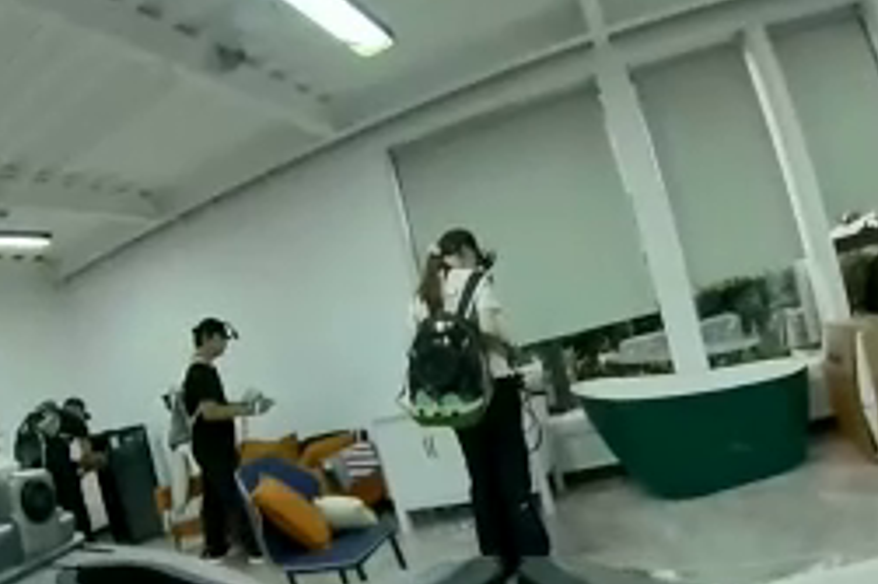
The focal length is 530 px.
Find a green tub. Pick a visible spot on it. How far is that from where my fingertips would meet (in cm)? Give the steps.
Where the fingertips would meet: pixel (488, 537), depth ≈ 10.7 cm
Green tub: pixel (725, 428), depth ≈ 240.8 cm
Forward = object depth - fingertip depth = 240.8 - 10.7 = 230.1 cm
Right of the fingertips ≈ 99.2 cm
Down from the fingertips ≈ 61.8 cm
Distance = √(forward² + right² + down²) = √(230.1² + 99.2² + 61.8²) = 258.1 cm
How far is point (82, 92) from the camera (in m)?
2.21
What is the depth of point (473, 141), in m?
3.44
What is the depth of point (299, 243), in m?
3.61
